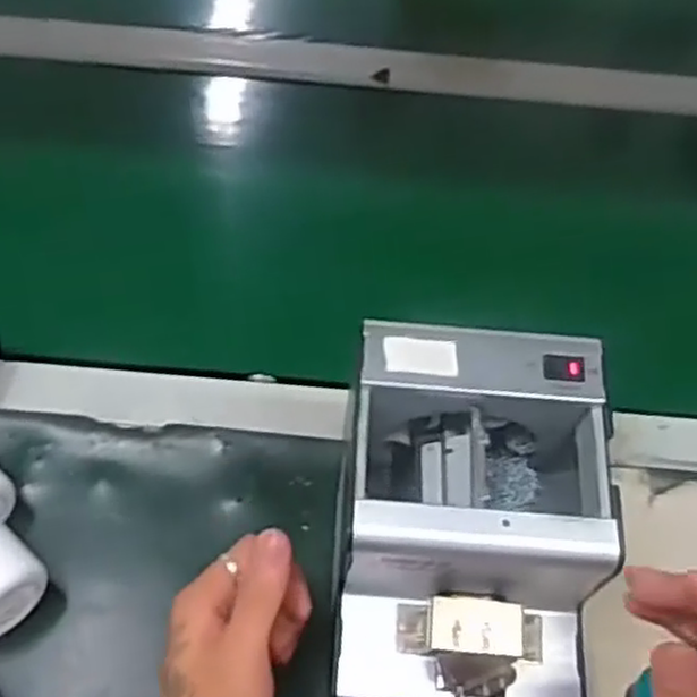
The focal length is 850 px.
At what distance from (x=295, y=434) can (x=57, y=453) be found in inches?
5.99

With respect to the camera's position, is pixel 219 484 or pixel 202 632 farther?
pixel 219 484

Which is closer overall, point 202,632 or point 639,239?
point 202,632

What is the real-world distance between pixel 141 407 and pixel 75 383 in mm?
50

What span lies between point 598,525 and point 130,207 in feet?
2.10

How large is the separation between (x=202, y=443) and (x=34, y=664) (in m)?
0.17

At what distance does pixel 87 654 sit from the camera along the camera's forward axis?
48.0 cm

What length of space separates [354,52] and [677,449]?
429 millimetres

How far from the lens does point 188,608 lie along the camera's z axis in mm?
416

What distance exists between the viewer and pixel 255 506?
52.4 centimetres

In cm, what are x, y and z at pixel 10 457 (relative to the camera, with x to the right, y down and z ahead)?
(-21.4, 7.0, 53.2)

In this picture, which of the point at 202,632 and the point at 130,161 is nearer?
the point at 202,632

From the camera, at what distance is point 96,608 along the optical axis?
493 millimetres

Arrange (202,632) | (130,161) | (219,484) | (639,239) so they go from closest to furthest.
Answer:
(202,632)
(219,484)
(130,161)
(639,239)

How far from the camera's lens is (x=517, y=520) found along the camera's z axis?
38.3cm

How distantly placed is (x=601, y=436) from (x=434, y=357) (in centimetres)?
8.9

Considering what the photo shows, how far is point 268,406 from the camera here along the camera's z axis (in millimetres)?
562

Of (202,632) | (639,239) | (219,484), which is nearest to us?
(202,632)

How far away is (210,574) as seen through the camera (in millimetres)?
428

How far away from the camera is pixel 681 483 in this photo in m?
0.55

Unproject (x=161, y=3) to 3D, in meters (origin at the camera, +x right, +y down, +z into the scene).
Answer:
(-0.227, -0.410, 1.073)

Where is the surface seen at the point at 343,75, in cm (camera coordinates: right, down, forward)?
(-0.5, -23.0, 75.9)

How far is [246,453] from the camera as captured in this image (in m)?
0.54
